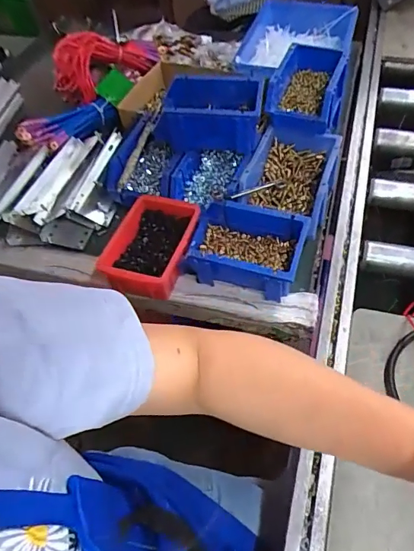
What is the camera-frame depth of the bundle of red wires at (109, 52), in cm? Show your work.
Edges: (52, 58), (159, 58)
Real size parallel to the image plane ≈ 20.7 cm
Apparent size = 159 - 52 = 107 px
Focal length ≈ 430 px
Depth = focal length × real size / apparent size = 430 × 20.7 / 107 = 83.2 cm
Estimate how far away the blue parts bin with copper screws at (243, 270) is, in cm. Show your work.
Edges: (192, 238), (299, 264)
Real size parallel to the image plane ≈ 15.0 cm
Apparent size = √((299 - 192)² + (264 - 238)²) = 110 px
Depth = focal length × real size / apparent size = 430 × 15.0 / 110 = 58.6 cm
